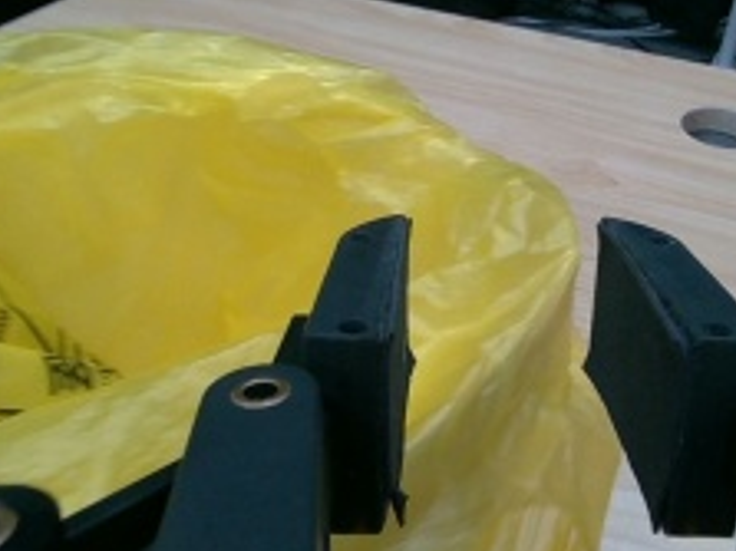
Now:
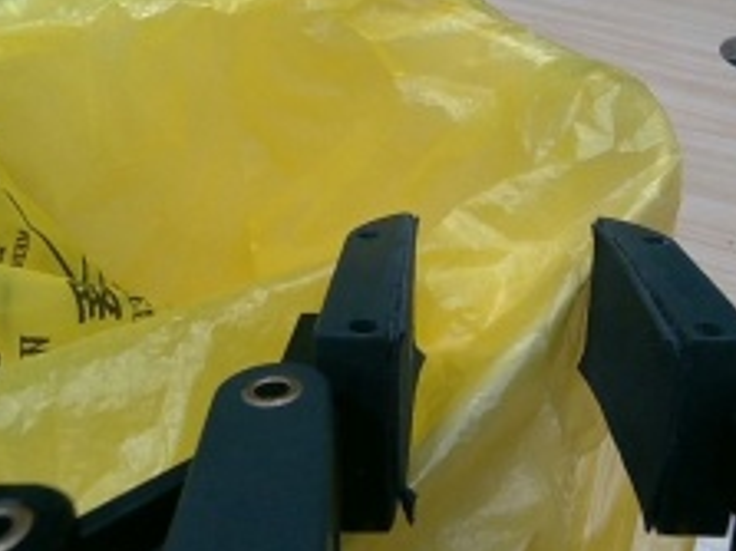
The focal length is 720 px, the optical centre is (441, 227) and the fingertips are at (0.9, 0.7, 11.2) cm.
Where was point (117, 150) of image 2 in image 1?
[94, 233]
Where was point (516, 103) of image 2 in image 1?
[445, 201]
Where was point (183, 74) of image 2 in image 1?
[155, 165]
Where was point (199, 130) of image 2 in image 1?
[169, 215]
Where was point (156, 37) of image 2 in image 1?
[124, 136]
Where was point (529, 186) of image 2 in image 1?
[450, 280]
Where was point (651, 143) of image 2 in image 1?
[558, 246]
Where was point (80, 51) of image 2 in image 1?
[56, 148]
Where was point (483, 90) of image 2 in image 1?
[418, 186]
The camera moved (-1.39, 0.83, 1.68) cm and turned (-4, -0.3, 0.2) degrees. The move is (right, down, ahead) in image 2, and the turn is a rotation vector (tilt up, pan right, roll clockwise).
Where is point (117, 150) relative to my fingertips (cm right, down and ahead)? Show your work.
In image 1: (94, 233)
Lens distortion: small
With the camera's turn undone = (94, 233) rotated by (4, 0.3, -0.2) degrees = (98, 184)
Disparity in y = 184 − 150 = 34 px
Pixels from centre = 184 − 227 = -43 px
Depth = (focal length × move down − pixels from centre × move ahead) ÷ disparity = (720 × 0.83 − (-43) × 1.68) ÷ 34 = (597.6 − (-72.24)) ÷ 34 = 669.84 ÷ 34 = 19.7 cm
Right of the camera = (x − centre x) × depth ÷ focal length = (117 − 441) × 19.7 ÷ 720 = -8.9 cm
Down from the camera = (y − centre y) × depth ÷ focal length = (150 − 227) × 19.7 ÷ 720 = -2.1 cm
Offset = (right, down, depth) − fingertips = (-8.9, -2.1, 19.7) − (0.9, 0.7, 11.2) = (-9.8, -2.8, 8.5) cm
Is that point where the fingertips would close? no
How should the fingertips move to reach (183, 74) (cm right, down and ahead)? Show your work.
In image 1: (155, 165)
Lens distortion: small
With the camera's turn undone = (155, 165) rotated by (4, 0.3, -0.2) degrees = (157, 115)
Disparity in y = 115 − 74 = 41 px
Pixels from centre = 115 − 227 = -112 px
Depth = (focal length × move down − pixels from centre × move ahead) ÷ disparity = (720 × 0.83 − (-112) × 1.68) ÷ 41 = (597.6 − (-188.16)) ÷ 41 = 785.76 ÷ 41 = 19.2 cm
Right of the camera = (x − centre x) × depth ÷ focal length = (183 − 441) × 19.2 ÷ 720 = -6.9 cm
Down from the camera = (y − centre y) × depth ÷ focal length = (74 − 227) × 19.2 ÷ 720 = -4.1 cm
Offset = (right, down, depth) − fingertips = (-6.9, -4.1, 19.2) − (0.9, 0.7, 11.2) = (-7.8, -4.8, 8.0) cm
Is that point where the fingertips would close? no
